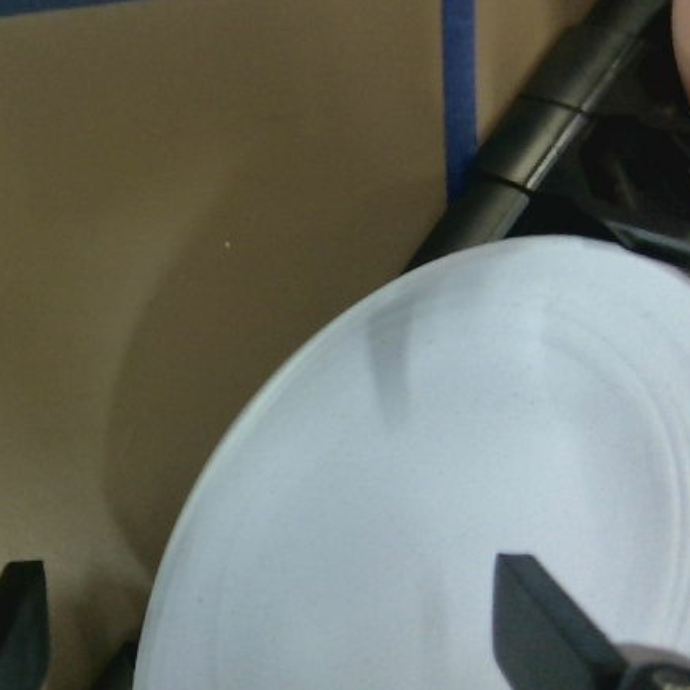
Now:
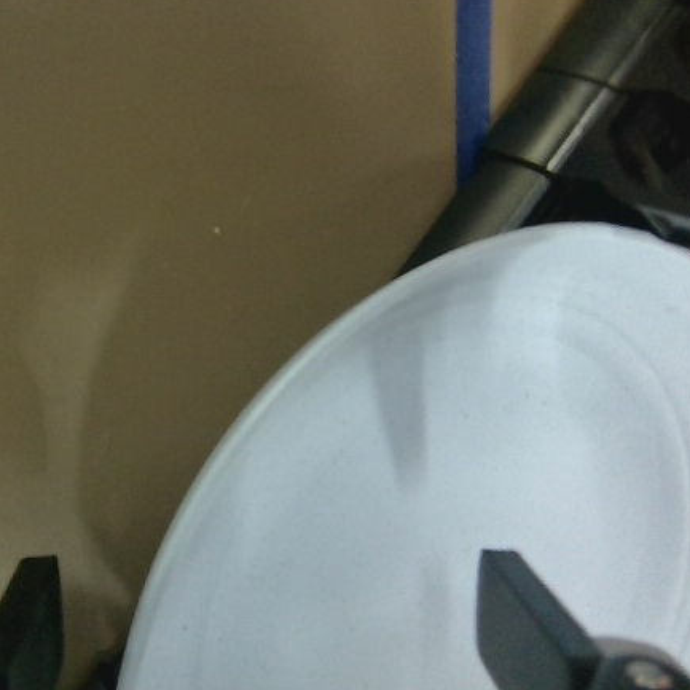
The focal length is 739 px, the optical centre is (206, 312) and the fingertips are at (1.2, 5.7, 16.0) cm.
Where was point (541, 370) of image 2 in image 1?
[528, 371]
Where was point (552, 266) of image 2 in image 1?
[533, 274]
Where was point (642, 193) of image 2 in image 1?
[609, 209]
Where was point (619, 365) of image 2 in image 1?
[602, 367]
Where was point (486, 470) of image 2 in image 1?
[479, 467]
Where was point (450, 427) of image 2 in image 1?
[443, 425]
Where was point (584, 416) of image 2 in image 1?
[571, 415]
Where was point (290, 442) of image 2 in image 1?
[296, 435]
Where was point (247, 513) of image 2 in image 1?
[253, 501]
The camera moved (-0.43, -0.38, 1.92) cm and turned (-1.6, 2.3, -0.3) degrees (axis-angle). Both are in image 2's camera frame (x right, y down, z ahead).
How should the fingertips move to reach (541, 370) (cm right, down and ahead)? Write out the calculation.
Match in image 1: (528, 371)
Lens distortion: small
Corrected for the turn = (528, 371) rotated by (1.6, -2.3, 0.3) degrees = (492, 351)
Disparity in x = 492 − 541 = -49 px
Pixels from centre = 492 − 206 = 286 px
Depth = (focal length × move right − pixels from centre × move ahead) / disparity = (739 × (-0.43) − 286 × 1.92) / (-49) = (-317.77 − 549.12) / (-49) = -866.89 / (-49) = 17.7 cm
Right of the camera = (x − centre x) × depth / focal length = (541 − 206) × 17.7 / 739 = 8.0 cm
Down from the camera = (y − centre y) × depth / focal length = (370 − 312) × 17.7 / 739 = 1.4 cm
Offset = (right, down, depth) − fingertips = (8.0, 1.4, 17.7) − (1.2, 5.7, 16.0) = (6.8, -4.3, 1.7) cm
Is that point where the fingertips would close? no
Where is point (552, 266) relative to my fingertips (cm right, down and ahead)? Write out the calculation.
Match in image 1: (533, 274)
Lens distortion: small
Corrected for the turn = (533, 274) rotated by (1.6, -2.3, 0.3) degrees = (499, 256)
Disparity in x = 499 − 552 = -53 px
Pixels from centre = 499 − 206 = 293 px
Depth = (focal length × move right − pixels from centre × move ahead) / disparity = (739 × (-0.43) − 293 × 1.92) / (-53) = (-317.77 − 562.56) / (-53) = -880.33 / (-53) = 16.6 cm
Right of the camera = (x − centre x) × depth / focal length = (552 − 206) × 16.6 / 739 = 7.8 cm
Down from the camera = (y − centre y) × depth / focal length = (266 − 312) × 16.6 / 739 = -1.0 cm
Offset = (right, down, depth) − fingertips = (7.8, -1.0, 16.6) − (1.2, 5.7, 16.0) = (6.6, -6.7, 0.6) cm
Is that point where the fingertips would close? no
